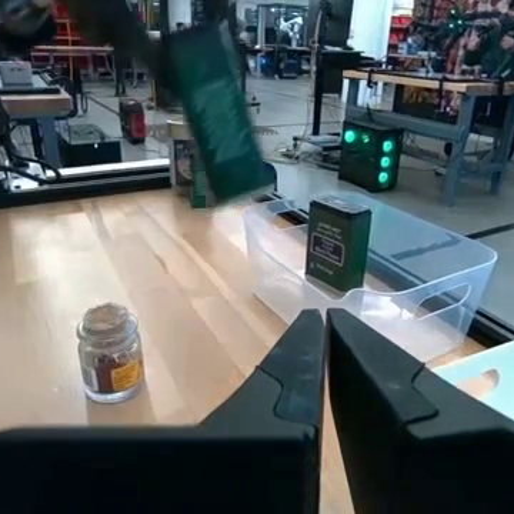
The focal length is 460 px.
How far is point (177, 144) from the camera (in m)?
0.692
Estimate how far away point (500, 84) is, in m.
3.111
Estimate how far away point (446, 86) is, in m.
2.988
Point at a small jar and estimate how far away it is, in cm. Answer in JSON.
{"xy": [110, 351], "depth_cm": 29.9}
